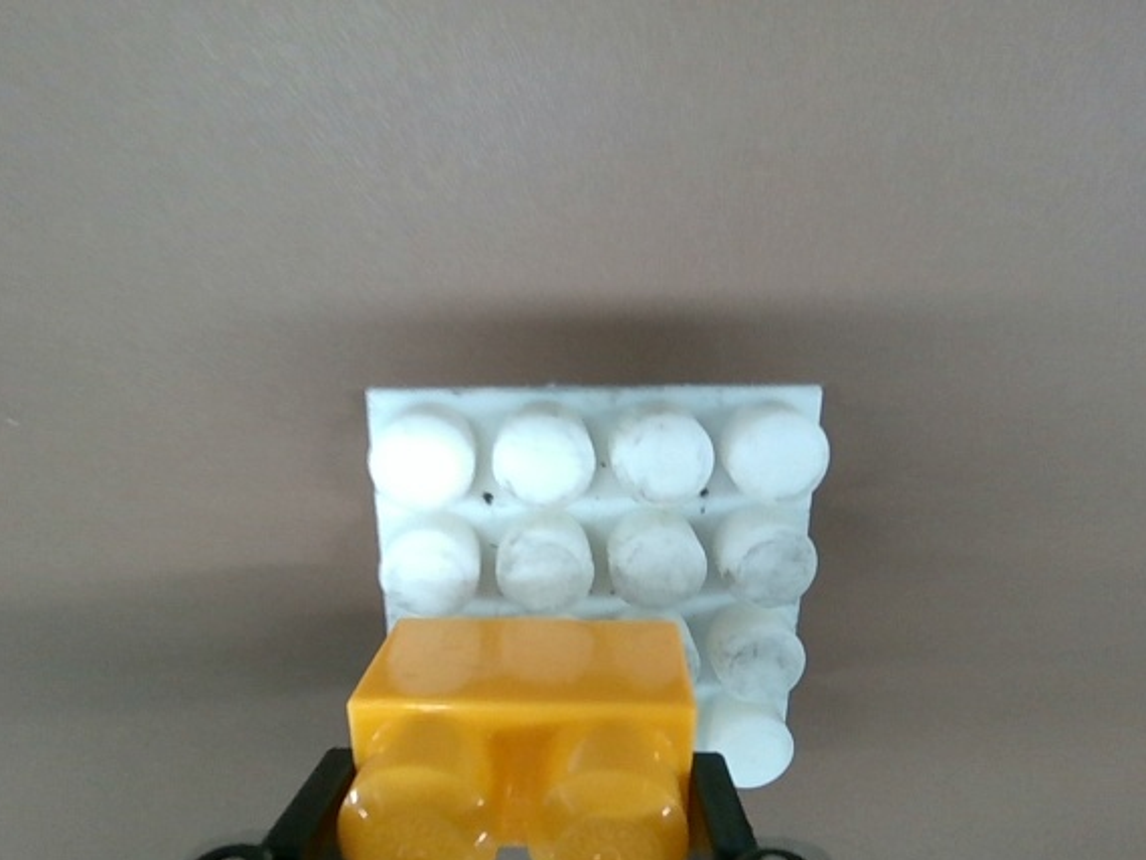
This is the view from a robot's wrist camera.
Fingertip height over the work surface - 8.9 cm.
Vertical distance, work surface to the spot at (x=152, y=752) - 0.0 cm.
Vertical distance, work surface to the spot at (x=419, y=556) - 2.8 cm.
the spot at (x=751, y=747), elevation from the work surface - 3.6 cm.
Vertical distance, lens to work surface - 22.0 cm.
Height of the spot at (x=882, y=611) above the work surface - 0.0 cm.
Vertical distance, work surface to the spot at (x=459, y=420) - 1.7 cm.
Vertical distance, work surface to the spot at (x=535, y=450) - 2.7 cm.
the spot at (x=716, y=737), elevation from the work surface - 3.6 cm.
